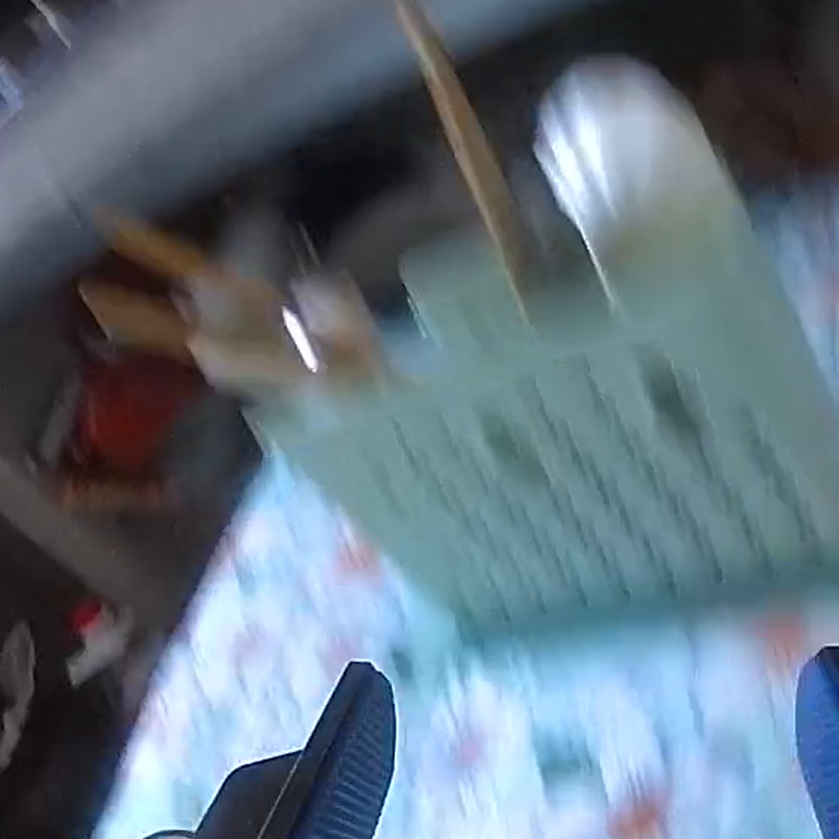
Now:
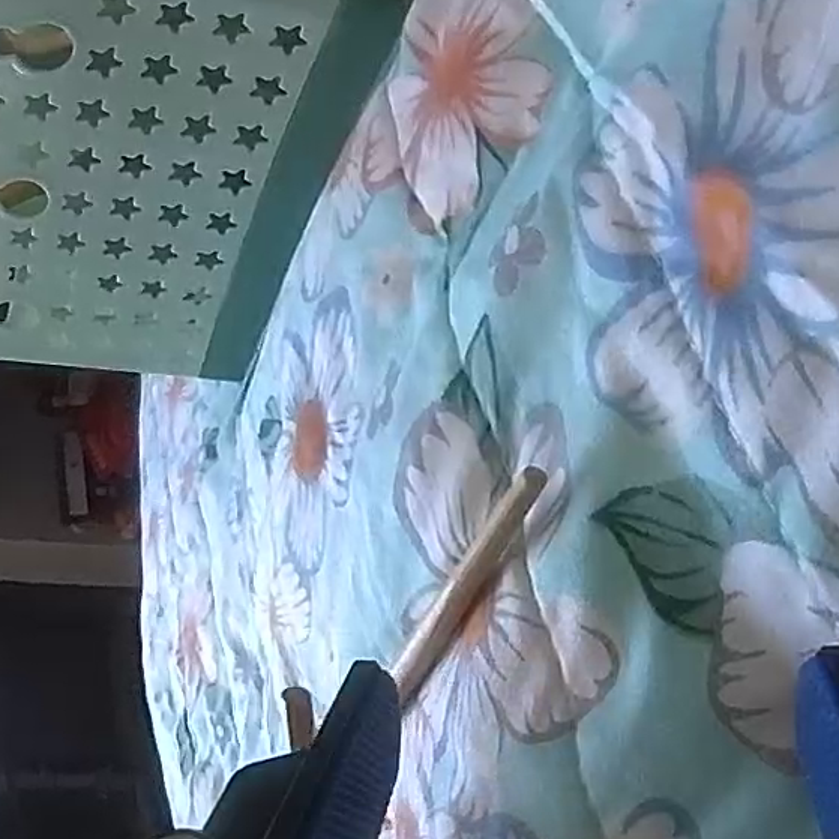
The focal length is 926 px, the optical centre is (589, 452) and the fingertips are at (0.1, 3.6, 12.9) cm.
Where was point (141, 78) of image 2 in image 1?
[704, 481]
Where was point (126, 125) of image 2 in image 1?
[653, 493]
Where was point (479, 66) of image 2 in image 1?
out of view
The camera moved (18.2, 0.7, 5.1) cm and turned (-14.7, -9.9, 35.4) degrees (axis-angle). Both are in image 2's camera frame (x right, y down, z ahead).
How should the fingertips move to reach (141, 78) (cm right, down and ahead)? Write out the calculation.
Same point in image 1: (704, 481)
Lens distortion: too large to triangulate
Depth by eye ≈ 21.9 cm
Right of the camera ≈ -12.4 cm
Down from the camera ≈ -10.3 cm
From the fingertips = (right, down, depth) − fingertips = (-12.4, -10.3, 21.9) − (0.1, 3.6, 12.9) = (-12.5, -13.9, 9.0) cm
Would closing now pinch that exact spot? no
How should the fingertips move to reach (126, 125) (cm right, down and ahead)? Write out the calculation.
Same point in image 1: (653, 493)
Lens distortion: too large to triangulate
Depth by eye ≈ 23.0 cm
Right of the camera ≈ -13.3 cm
Down from the camera ≈ -9.4 cm
From the fingertips = (right, down, depth) − fingertips = (-13.3, -9.4, 23.0) − (0.1, 3.6, 12.9) = (-13.4, -13.0, 10.1) cm
Would closing now pinch that exact spot? no
